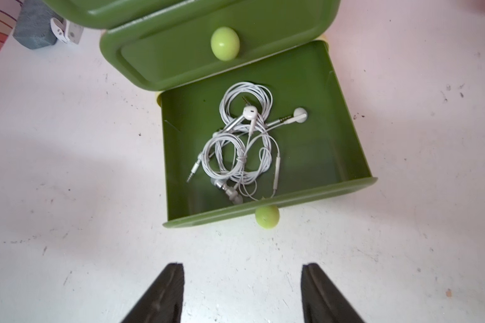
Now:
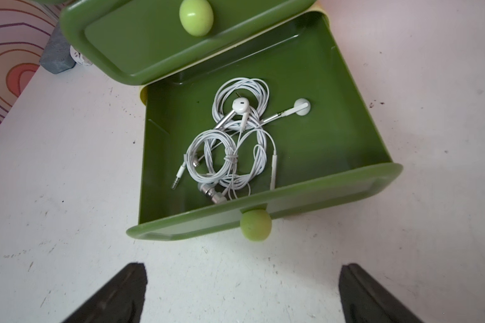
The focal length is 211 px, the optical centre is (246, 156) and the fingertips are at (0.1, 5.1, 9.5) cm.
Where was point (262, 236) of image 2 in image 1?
[272, 225]
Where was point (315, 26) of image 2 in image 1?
[315, 44]
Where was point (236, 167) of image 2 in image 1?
[244, 165]
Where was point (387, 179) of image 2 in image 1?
[366, 186]
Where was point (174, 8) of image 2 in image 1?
[206, 36]
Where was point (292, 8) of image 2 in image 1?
[301, 39]
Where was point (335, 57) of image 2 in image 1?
[332, 80]
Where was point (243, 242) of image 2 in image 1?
[251, 226]
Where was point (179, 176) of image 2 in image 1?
[193, 171]
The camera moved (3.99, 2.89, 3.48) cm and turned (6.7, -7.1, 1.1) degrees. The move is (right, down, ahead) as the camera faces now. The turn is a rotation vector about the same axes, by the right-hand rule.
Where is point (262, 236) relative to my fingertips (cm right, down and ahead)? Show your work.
Match in image 1: (272, 225)
Lens distortion: small
With the camera's turn undone = (272, 225) rotated by (-6.7, 7.1, -1.1) degrees = (303, 255)
Shift in x = 303 - 262 = 41 px
Pixels from centre = 303 - 246 = 57 px
Depth = (focal length × move right - pixels from centre × move ahead) / shift = (211 × 3.99 - 57 × 3.48) / 41 = (841.89 - 198.36) / 41 = 643.53 / 41 = 15.7 cm
Right of the camera ≈ 1.2 cm
Down from the camera ≈ 5.6 cm
From the fingertips = (right, down, depth) - fingertips = (1.2, 5.6, 15.7) - (0.1, 5.1, 9.5) = (1.1, 0.5, 6.2) cm
Between the fingers? no
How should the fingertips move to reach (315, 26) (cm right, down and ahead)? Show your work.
Match in image 1: (315, 44)
Lens distortion: small
With the camera's turn undone = (315, 44) rotated by (-6.7, 7.1, -1.1) degrees = (339, 68)
Shift in y = 68 - 26 = 42 px
Pixels from centre = 68 - 156 = -88 px
Depth = (focal length × move down - pixels from centre × move ahead) / shift = (211 × 2.89 - (-88) × 3.48) / 42 = (609.79 - (-306.24)) / 42 = 916.03 / 42 = 21.8 cm
Right of the camera ≈ 7.2 cm
Down from the camera ≈ -12.6 cm
From the fingertips = (right, down, depth) - fingertips = (7.2, -12.6, 21.8) - (0.1, 5.1, 9.5) = (7.1, -17.7, 12.3) cm
Between the fingers? no
